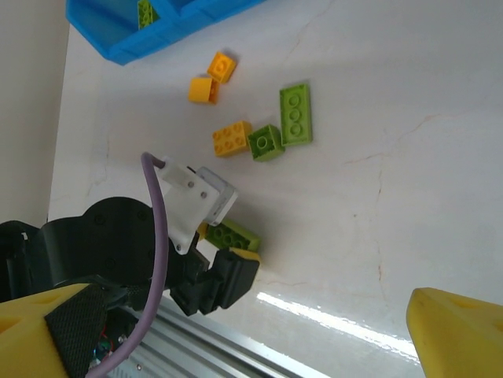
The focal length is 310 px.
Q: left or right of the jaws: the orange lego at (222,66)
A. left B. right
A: A
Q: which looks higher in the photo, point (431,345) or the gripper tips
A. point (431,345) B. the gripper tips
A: B
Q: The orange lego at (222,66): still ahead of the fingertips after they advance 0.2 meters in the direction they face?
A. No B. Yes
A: B
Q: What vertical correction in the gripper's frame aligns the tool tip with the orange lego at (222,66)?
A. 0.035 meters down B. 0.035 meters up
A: B
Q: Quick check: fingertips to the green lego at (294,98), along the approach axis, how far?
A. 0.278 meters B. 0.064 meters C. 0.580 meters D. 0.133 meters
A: A
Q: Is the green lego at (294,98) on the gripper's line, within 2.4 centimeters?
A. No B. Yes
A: A
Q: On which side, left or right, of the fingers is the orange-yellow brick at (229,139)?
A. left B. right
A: A
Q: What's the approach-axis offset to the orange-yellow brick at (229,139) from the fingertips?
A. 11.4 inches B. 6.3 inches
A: A
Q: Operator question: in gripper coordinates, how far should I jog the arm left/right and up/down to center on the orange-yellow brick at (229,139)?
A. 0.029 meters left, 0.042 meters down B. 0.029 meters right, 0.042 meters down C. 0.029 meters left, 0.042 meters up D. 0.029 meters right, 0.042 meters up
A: A
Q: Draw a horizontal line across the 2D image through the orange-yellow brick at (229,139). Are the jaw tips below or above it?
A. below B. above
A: A
